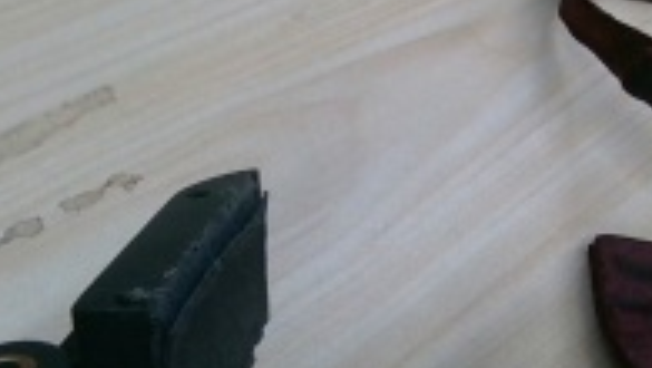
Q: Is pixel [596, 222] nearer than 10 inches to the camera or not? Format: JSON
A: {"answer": true}
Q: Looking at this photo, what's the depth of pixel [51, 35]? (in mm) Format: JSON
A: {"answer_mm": 203}
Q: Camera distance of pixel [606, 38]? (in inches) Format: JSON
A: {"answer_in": 7.1}
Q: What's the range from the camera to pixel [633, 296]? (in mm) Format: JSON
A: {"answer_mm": 159}
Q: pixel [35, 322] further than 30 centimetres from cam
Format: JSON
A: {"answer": false}
